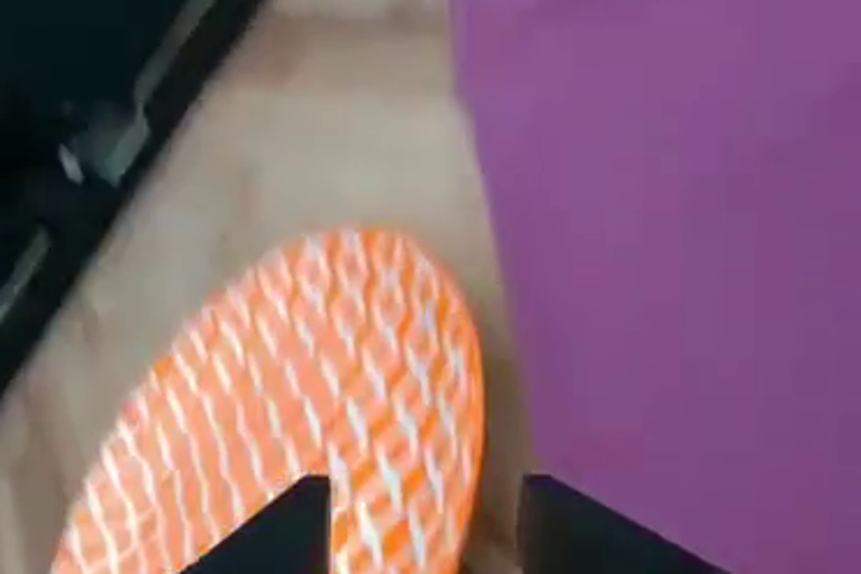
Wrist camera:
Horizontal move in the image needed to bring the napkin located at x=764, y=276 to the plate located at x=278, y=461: left.
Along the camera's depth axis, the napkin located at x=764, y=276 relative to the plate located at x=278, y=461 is closer.
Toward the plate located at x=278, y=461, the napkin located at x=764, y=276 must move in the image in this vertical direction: down.
